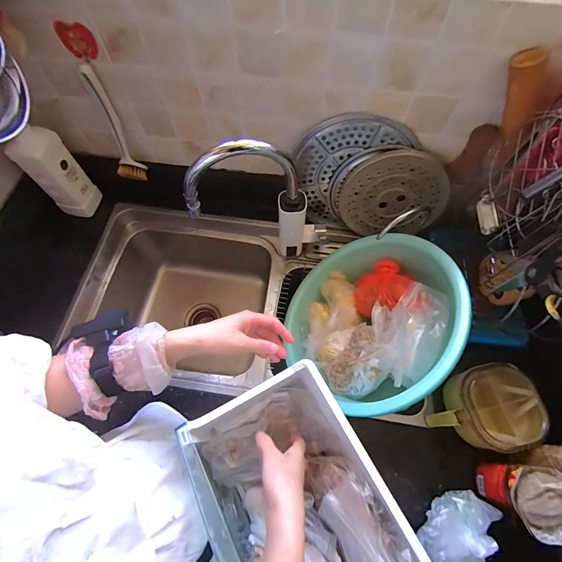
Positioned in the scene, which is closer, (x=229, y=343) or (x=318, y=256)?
(x=229, y=343)

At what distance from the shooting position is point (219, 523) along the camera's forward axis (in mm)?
375

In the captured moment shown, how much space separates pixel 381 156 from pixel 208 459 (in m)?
0.631

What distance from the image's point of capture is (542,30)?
16.78 inches

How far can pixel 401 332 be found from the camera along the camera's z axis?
58.8cm

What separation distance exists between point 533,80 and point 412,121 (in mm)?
175

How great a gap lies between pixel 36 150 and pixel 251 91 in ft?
1.476

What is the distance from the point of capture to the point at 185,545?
1.256 feet

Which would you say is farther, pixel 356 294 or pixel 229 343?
pixel 356 294

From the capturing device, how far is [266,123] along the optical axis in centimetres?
62.8

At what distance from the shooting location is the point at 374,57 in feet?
1.624

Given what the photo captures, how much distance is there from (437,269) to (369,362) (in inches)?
9.35

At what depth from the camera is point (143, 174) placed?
711mm

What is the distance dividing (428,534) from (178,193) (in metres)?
0.839

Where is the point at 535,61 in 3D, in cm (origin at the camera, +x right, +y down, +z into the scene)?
(34.9, -30.1, 43.4)

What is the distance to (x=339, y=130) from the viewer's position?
0.603m

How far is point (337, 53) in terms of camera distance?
492 millimetres

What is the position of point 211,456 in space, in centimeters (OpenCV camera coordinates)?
(-11.2, 28.4, 51.2)

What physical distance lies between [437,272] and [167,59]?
24.65 inches

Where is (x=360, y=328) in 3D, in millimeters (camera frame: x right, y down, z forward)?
(156, 92, 619)

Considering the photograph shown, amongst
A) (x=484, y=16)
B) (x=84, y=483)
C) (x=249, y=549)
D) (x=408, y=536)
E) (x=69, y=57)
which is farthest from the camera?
(x=69, y=57)

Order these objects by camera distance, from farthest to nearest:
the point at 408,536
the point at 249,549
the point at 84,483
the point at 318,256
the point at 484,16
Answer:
the point at 318,256 → the point at 249,549 → the point at 484,16 → the point at 408,536 → the point at 84,483

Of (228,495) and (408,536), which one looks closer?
(408,536)
